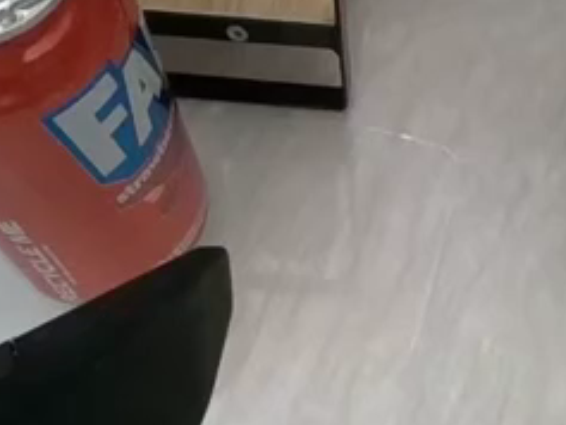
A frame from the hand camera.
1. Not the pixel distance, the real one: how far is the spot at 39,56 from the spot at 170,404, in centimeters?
10.0
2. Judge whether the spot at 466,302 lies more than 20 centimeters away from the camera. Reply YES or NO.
YES
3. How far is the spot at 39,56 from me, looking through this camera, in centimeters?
16.9
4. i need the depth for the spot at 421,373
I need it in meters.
0.245
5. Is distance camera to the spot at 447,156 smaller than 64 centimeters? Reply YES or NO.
YES
